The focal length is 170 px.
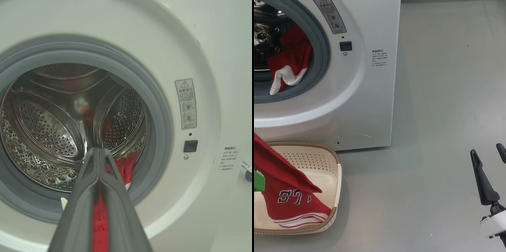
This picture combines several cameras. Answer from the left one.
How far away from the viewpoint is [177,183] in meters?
0.324

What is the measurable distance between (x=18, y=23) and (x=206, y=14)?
21.9cm

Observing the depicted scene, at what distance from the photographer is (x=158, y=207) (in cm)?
33.9

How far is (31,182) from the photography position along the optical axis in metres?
0.333

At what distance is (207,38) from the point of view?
0.219 meters

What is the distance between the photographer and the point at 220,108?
26.4 cm

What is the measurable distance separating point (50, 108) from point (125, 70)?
1.232 ft

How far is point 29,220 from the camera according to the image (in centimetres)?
29.3

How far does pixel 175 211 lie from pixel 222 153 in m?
0.137

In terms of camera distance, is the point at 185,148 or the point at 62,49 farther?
the point at 185,148

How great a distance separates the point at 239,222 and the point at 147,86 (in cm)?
76.3

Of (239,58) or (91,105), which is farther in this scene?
(91,105)

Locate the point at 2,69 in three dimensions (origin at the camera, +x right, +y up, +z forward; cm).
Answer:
(-15.4, 7.2, 18.9)

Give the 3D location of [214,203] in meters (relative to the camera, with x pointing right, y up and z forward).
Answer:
(0.159, -0.142, 0.339)

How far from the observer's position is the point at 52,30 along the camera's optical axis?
0.613 ft

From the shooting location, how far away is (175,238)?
0.360m

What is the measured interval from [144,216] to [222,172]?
0.524 feet

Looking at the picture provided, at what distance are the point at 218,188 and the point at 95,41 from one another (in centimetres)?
31.2

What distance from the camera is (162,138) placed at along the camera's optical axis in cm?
27.7

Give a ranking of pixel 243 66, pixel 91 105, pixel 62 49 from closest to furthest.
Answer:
pixel 62 49 < pixel 243 66 < pixel 91 105

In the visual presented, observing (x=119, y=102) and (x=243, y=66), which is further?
(x=119, y=102)

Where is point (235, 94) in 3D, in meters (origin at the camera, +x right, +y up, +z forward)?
(0.150, 0.043, 0.259)

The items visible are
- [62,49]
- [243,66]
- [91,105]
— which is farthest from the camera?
[91,105]
